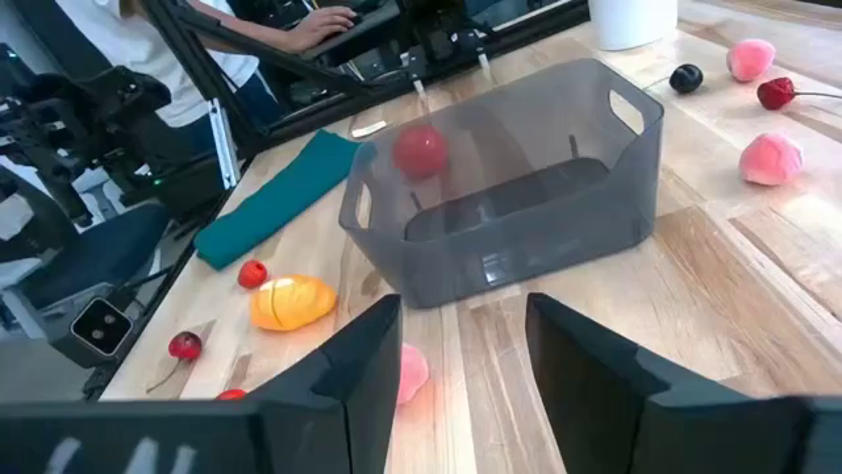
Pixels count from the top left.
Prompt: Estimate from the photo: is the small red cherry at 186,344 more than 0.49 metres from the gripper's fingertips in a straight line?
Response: Nope

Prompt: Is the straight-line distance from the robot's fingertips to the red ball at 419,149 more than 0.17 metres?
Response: Yep

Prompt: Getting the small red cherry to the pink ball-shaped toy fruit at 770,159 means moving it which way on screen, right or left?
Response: Right

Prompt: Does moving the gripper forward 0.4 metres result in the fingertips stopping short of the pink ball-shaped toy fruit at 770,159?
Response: Nope

